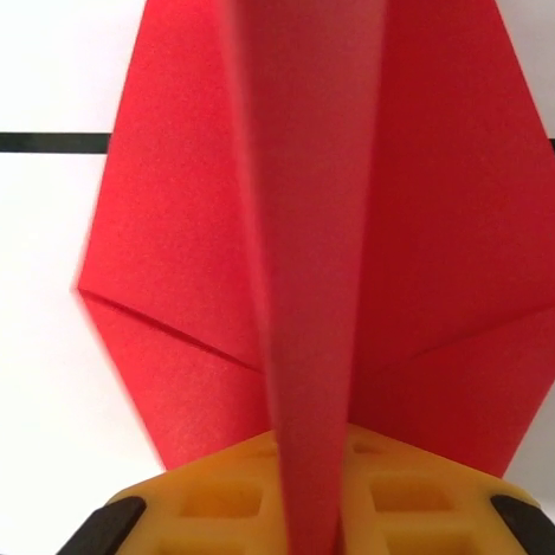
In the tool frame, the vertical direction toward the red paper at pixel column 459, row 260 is up.
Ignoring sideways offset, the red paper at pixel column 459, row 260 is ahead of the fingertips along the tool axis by 0.6 cm.
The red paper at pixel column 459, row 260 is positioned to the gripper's right.
